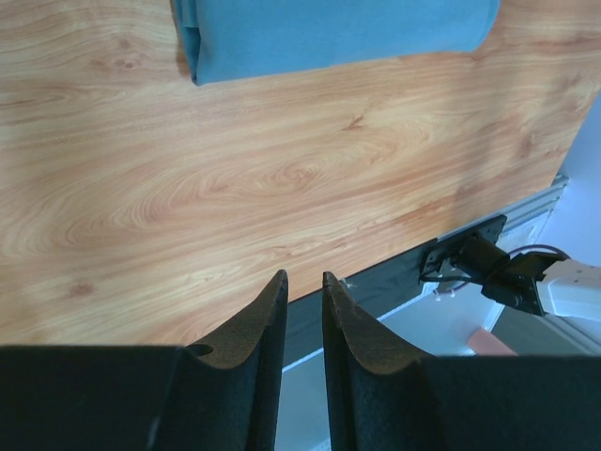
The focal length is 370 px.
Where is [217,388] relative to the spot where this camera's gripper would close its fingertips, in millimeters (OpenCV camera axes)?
(-10, -1, -104)

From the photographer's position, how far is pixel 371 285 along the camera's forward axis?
0.506m

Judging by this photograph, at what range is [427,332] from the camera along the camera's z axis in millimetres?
734

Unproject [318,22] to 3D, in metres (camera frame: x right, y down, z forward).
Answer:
(0.008, -0.130, 0.230)

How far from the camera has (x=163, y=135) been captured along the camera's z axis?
0.806ft

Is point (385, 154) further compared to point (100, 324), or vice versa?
point (385, 154)

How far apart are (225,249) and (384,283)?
272 mm

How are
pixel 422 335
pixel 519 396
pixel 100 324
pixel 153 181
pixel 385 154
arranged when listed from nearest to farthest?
pixel 519 396 < pixel 153 181 < pixel 100 324 < pixel 385 154 < pixel 422 335

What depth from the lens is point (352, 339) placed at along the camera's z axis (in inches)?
3.15

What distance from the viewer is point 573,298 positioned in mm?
436

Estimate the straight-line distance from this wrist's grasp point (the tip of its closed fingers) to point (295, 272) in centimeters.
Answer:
25.7

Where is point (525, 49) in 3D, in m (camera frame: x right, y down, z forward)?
(0.250, -0.204, 0.414)

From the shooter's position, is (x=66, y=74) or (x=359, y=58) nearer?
(x=66, y=74)

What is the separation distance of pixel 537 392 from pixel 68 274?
0.300m

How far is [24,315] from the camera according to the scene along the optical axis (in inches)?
10.23

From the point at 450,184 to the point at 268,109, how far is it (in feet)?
0.990

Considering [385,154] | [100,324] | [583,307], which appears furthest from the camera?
[583,307]

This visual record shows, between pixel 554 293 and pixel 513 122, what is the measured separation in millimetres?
228

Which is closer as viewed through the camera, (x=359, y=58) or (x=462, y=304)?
(x=359, y=58)

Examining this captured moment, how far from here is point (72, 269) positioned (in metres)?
0.261

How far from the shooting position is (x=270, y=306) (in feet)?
0.339

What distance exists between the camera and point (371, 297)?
1.714ft

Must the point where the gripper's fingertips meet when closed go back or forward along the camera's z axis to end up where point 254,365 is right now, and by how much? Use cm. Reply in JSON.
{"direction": "back", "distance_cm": 8.8}

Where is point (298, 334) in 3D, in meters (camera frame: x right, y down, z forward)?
(-0.011, 0.136, 0.468)

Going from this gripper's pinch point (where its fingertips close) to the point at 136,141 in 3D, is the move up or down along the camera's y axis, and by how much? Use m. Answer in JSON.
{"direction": "up", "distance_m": 0.077}

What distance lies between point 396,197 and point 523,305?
0.244 metres

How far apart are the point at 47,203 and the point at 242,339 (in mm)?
215
